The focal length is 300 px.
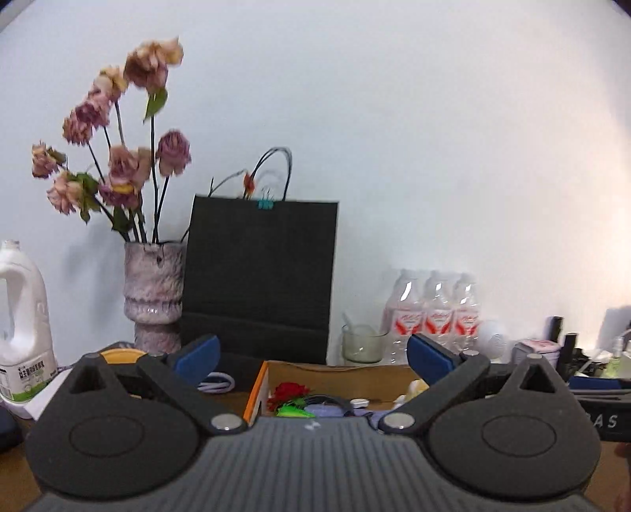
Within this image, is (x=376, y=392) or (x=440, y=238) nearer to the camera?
(x=376, y=392)

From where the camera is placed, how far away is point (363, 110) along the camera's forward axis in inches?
21.61

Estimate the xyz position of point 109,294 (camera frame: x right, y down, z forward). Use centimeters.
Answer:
(-51.5, 7.6, 60.9)

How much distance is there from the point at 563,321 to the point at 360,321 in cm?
56.6

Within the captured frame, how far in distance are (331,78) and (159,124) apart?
407mm

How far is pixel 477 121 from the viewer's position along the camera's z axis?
538mm

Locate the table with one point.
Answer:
(229, 400)

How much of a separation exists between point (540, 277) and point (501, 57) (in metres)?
0.583

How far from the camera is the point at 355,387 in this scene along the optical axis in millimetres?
451

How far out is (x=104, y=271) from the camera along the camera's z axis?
607 millimetres

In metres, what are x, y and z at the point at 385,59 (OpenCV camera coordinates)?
(0.162, -0.463, 0.536)

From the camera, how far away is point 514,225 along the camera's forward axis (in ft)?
1.807

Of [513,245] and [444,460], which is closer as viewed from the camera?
[444,460]

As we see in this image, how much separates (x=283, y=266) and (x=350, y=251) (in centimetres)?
16.0

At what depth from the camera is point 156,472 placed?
0.126 ft

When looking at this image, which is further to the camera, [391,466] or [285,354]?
[285,354]

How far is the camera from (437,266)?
0.566 metres

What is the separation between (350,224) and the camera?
56.8cm
